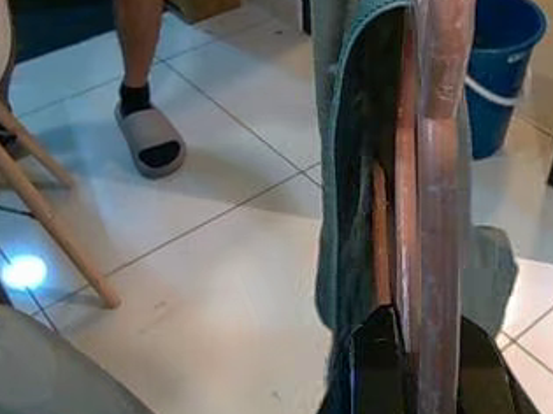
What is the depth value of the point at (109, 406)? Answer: Approximately 16.6 inches.
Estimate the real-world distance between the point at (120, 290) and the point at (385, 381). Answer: Around 48.8 inches.
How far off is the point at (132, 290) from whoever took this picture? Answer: The camera is 49.9 inches from the point at (132, 290).
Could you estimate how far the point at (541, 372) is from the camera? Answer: 40.5 inches or so.
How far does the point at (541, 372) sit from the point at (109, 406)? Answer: I get 31.4 inches.
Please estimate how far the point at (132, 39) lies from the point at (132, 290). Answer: roughly 20.7 inches
